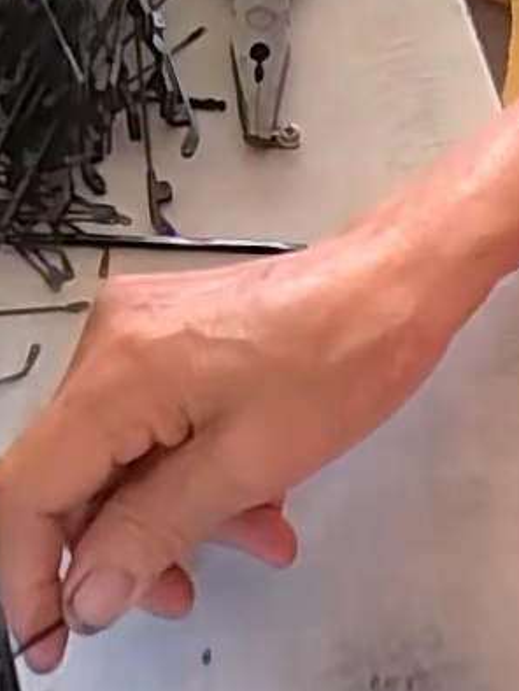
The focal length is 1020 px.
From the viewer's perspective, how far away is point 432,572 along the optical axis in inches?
11.84

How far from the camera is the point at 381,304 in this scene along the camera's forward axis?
0.250m

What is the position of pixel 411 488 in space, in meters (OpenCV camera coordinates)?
(0.046, 0.042, 0.312)

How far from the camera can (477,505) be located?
1.013 feet

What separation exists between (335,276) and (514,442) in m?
0.098

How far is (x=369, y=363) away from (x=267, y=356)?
0.026 m

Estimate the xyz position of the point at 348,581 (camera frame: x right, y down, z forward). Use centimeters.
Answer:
(2.6, 6.7, 30.0)

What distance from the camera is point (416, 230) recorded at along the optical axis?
10.35 inches

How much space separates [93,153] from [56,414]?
15.9cm

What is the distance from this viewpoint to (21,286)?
35.6 cm

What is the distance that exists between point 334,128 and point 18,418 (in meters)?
0.151

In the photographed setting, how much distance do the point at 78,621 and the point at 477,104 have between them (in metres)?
0.231

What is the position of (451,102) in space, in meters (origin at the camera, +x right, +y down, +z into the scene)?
(0.073, -0.092, 0.377)

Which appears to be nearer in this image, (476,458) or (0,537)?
(0,537)

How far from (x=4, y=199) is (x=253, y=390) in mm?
170

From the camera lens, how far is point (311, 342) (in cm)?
24.3

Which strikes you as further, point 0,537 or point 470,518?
point 470,518

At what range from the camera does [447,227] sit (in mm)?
262

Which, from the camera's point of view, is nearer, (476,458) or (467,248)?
(467,248)

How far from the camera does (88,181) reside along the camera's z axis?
0.370 meters

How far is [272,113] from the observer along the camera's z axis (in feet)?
1.212
